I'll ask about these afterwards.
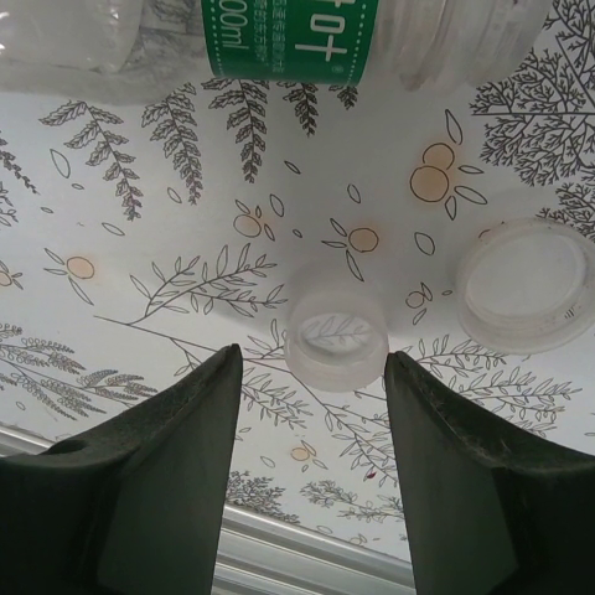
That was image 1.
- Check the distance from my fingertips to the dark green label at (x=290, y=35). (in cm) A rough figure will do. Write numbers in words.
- Nine centimetres
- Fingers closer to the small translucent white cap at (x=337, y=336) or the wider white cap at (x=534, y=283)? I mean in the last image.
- The small translucent white cap
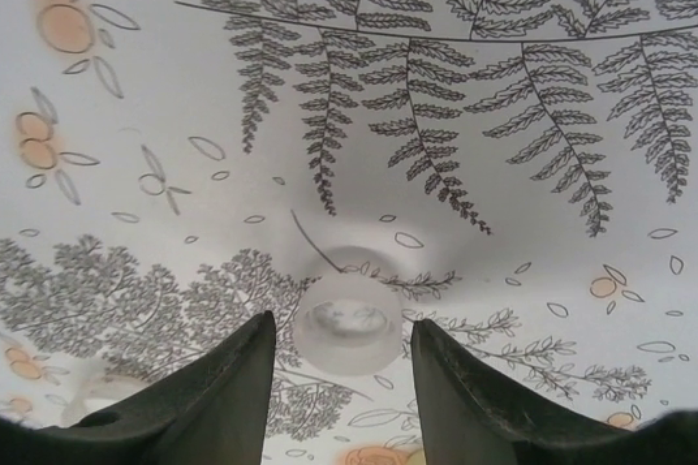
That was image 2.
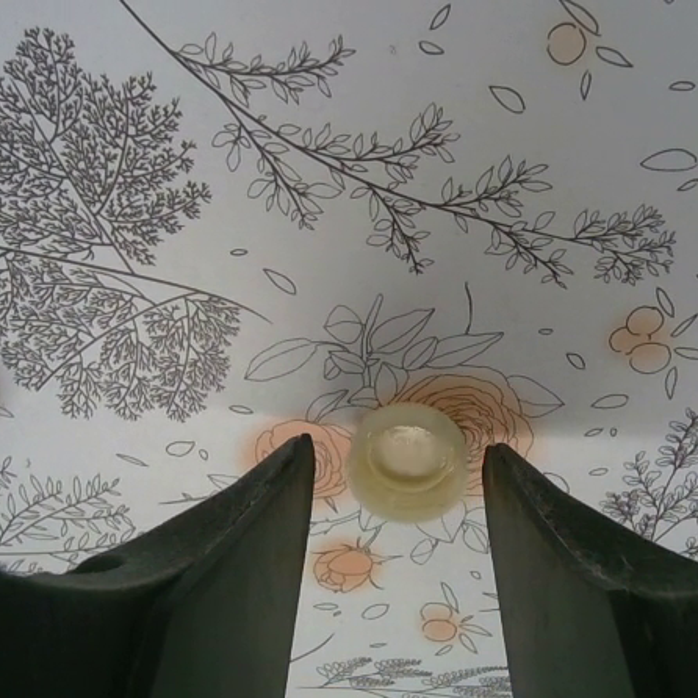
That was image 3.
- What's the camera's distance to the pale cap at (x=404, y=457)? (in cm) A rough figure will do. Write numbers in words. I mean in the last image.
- Sixteen centimetres
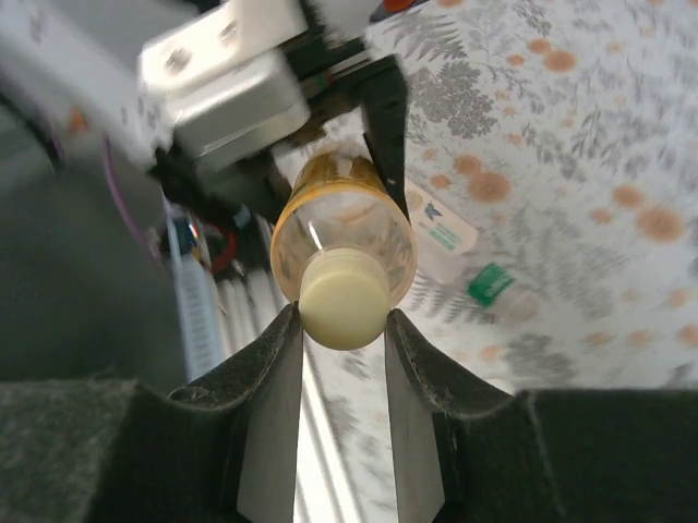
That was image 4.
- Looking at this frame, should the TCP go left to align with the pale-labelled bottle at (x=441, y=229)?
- No
